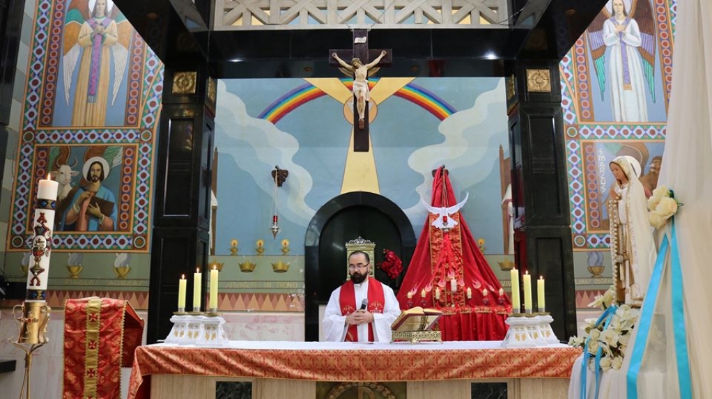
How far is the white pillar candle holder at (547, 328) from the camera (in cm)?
462.1
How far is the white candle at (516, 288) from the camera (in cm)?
484.0
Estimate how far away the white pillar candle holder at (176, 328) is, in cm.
466.8
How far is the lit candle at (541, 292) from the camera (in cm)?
473.0
